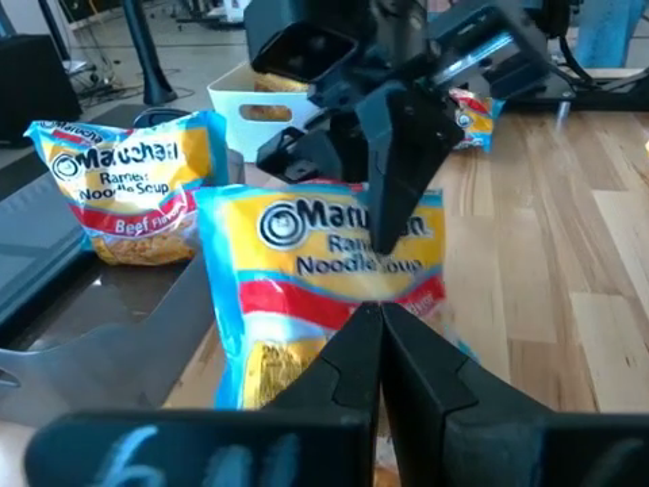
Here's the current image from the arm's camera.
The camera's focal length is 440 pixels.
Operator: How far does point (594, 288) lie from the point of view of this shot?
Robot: Maybe 29.1 centimetres.
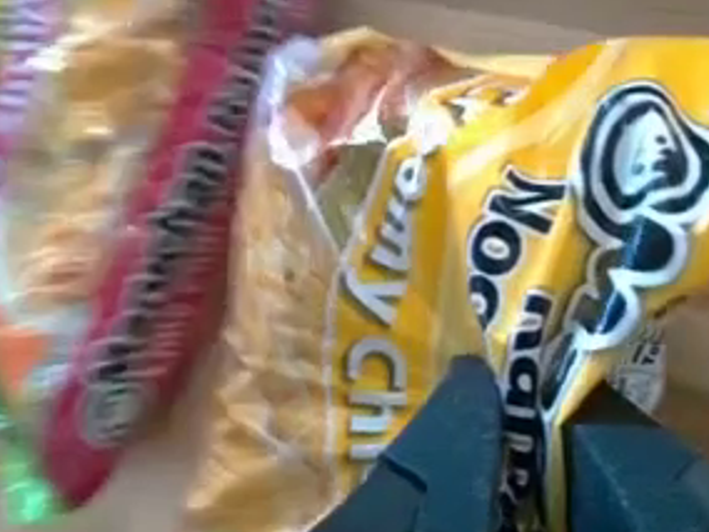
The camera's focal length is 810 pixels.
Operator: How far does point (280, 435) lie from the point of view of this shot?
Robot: Maybe 13.3 centimetres.
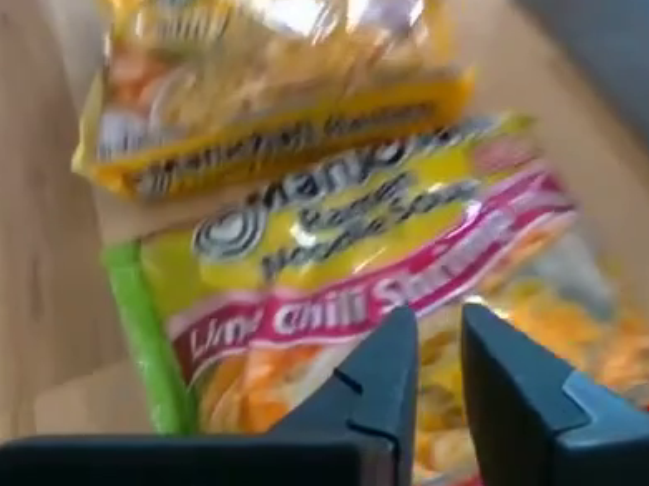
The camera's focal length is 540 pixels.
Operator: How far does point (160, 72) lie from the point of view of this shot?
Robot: Maybe 18.7 centimetres.
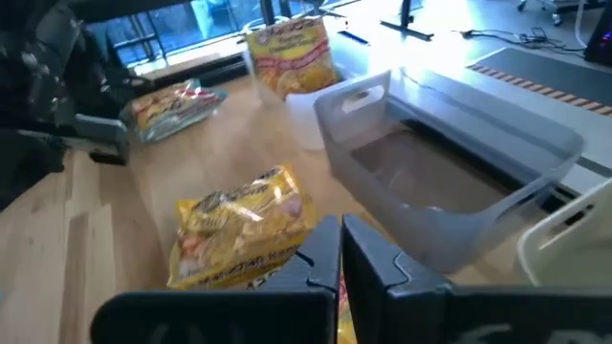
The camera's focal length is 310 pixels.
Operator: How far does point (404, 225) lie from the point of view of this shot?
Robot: Maybe 24.7 centimetres.
